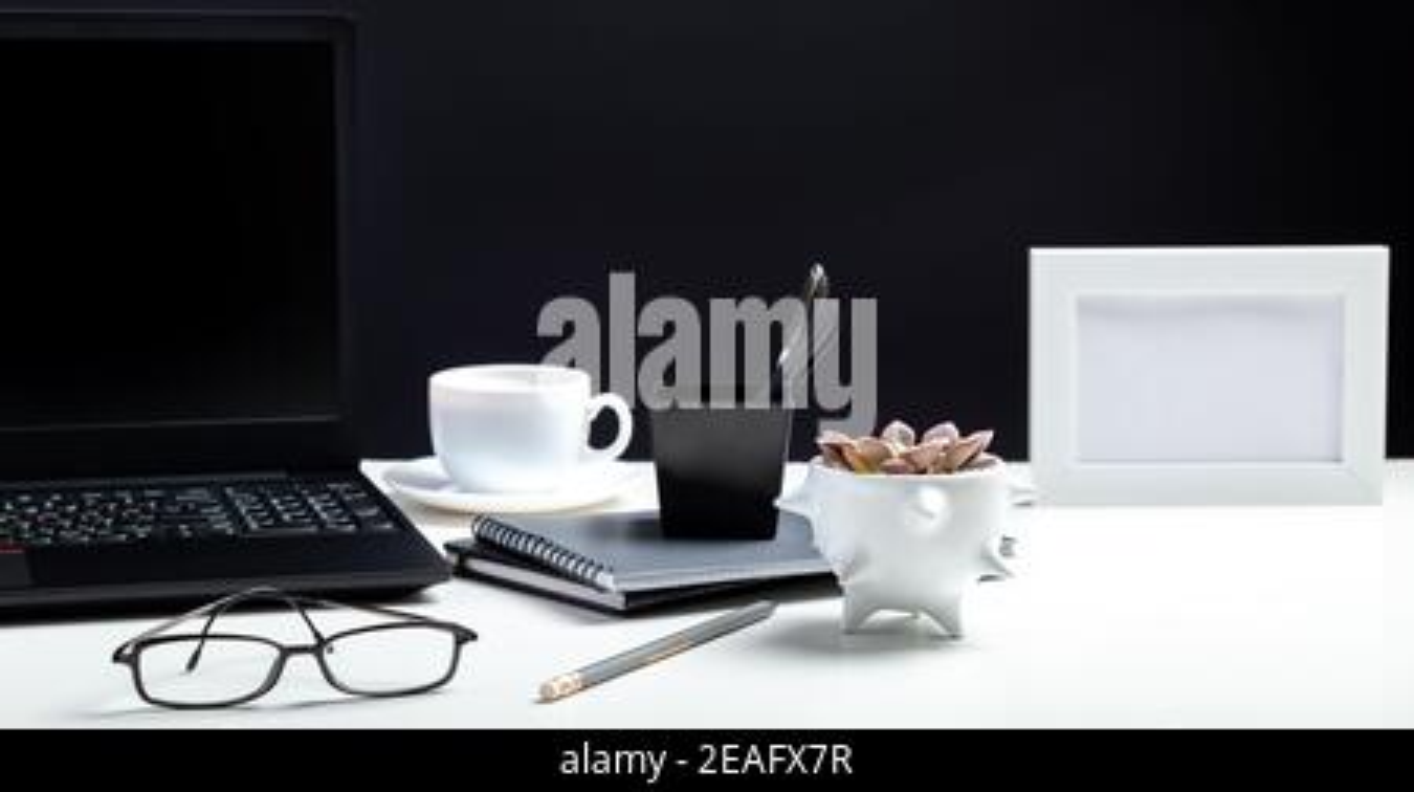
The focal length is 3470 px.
Of the eyeglasses at pixel (265, 658) and the white saucer at pixel (507, 504), which one is farther from the camera? Reply in plain English.
=> In this photo, of the white saucer at pixel (507, 504) and the eyeglasses at pixel (265, 658), the more distant one is the white saucer.
Of the white ceramic planter at pixel (906, 539) and the white coffee cup at pixel (520, 425), which one is farther from the camera? Reply in plain English.
=> In this photo, of the white coffee cup at pixel (520, 425) and the white ceramic planter at pixel (906, 539), the more distant one is the white coffee cup.
Judging from the image, how far is the white coffee cup at pixel (520, 425) from the white ceramic planter at pixel (906, 539)? Reply in plain English.
=> The 3D distance between the white coffee cup at pixel (520, 425) and the white ceramic planter at pixel (906, 539) comes to 1.1 feet.
Which is the longer object end to end, the white ceramic planter at pixel (906, 539) or the white saucer at pixel (507, 504)? Reply in plain English.
=> Physically, out of the white saucer at pixel (507, 504) and the white ceramic planter at pixel (906, 539), the larger is the white saucer.
Length of the white coffee cup at pixel (520, 425) (longest side)? Reply in plain English.
=> A ruler laid along the white coffee cup at pixel (520, 425) would read about 0.3 feet.
